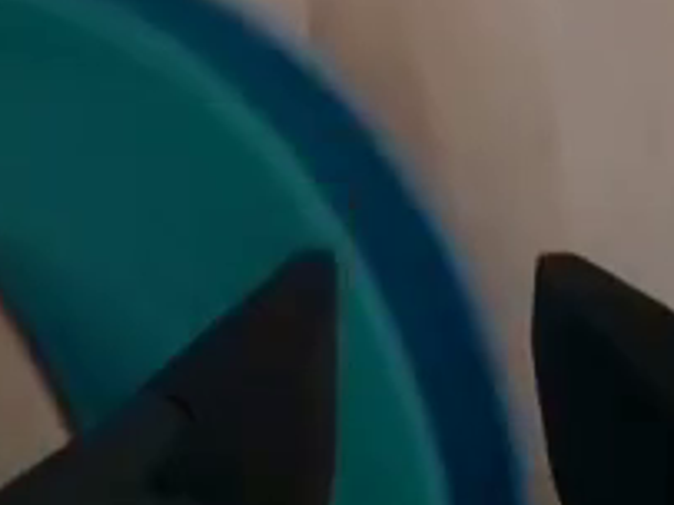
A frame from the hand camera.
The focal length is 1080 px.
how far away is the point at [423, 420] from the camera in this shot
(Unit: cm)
Approx. 17.5 centimeters.

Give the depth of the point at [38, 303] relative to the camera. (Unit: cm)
Approx. 19.7 centimeters.

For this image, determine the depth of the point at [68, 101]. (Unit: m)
Approx. 0.193 meters.

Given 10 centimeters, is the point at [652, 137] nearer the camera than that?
No.

